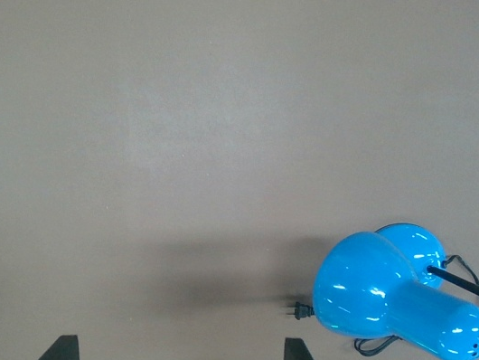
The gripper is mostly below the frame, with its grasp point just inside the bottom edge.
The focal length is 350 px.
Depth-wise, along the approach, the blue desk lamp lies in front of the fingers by 15.7 cm.
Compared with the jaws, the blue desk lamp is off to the right.
